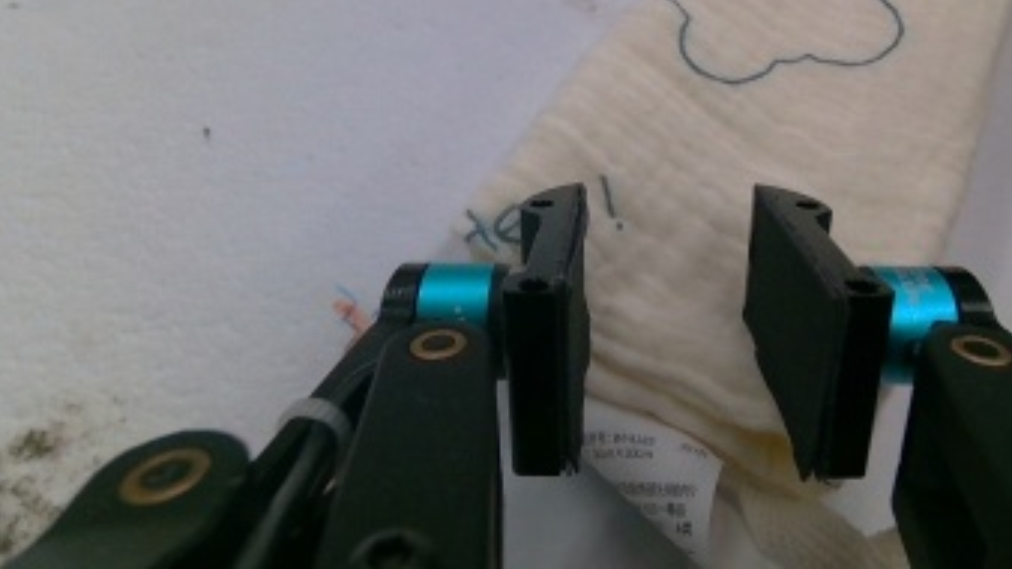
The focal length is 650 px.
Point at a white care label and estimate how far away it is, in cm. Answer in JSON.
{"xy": [654, 462], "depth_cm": 9.0}
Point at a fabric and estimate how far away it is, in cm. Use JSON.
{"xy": [788, 73], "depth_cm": 14.4}
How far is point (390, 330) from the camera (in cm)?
7.8
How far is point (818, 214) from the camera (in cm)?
9.2
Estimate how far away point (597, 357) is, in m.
0.098
